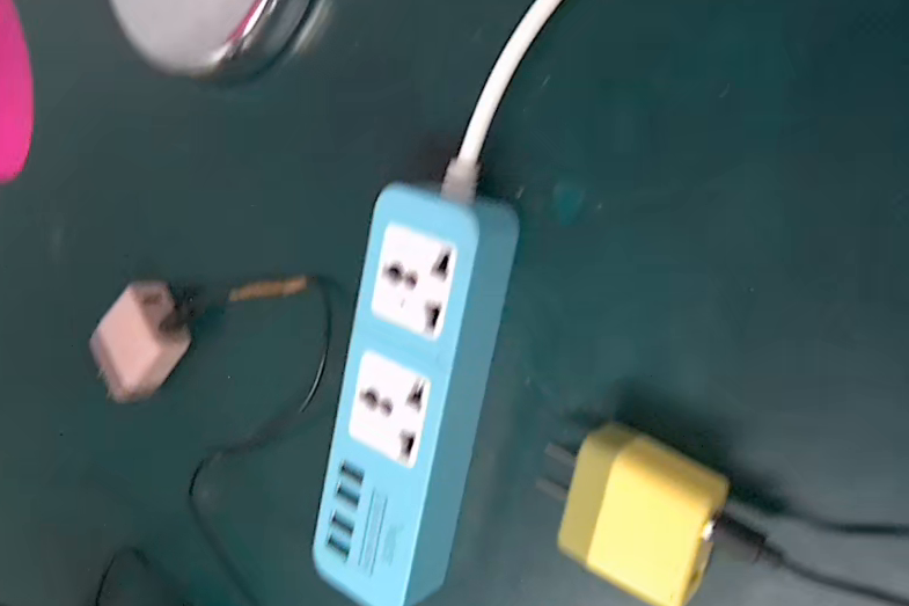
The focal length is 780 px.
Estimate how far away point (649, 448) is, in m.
0.27
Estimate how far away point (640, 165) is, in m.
0.28
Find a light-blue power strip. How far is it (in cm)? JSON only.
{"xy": [439, 247], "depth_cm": 29.5}
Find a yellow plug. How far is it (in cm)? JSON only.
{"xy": [647, 503], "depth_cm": 25.7}
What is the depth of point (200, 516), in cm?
42.2
